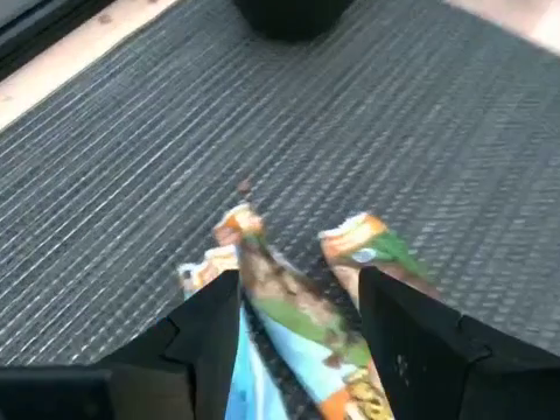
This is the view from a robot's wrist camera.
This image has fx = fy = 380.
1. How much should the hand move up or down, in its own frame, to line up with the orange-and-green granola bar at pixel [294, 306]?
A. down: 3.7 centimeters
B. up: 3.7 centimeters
A
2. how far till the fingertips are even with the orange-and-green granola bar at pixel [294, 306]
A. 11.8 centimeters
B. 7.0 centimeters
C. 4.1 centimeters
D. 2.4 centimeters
C
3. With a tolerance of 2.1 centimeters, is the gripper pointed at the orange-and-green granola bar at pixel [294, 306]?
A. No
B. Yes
A
